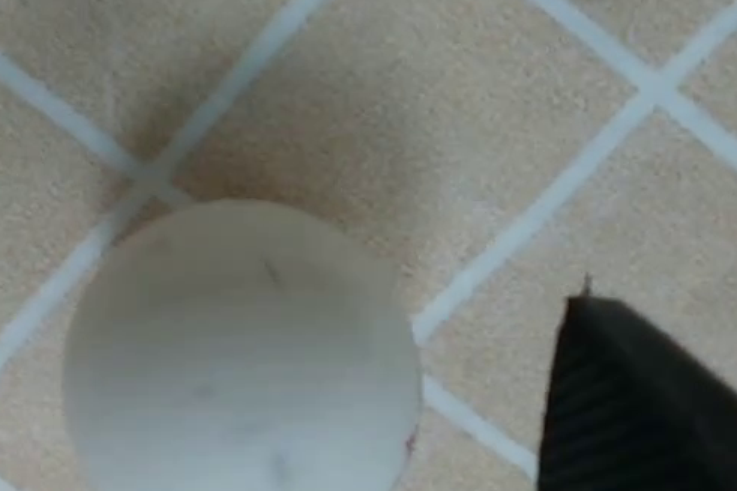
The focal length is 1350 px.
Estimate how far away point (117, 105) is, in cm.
16.2
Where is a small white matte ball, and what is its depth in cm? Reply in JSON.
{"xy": [245, 361], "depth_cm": 13.4}
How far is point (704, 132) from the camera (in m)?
0.162
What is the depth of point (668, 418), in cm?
9.3
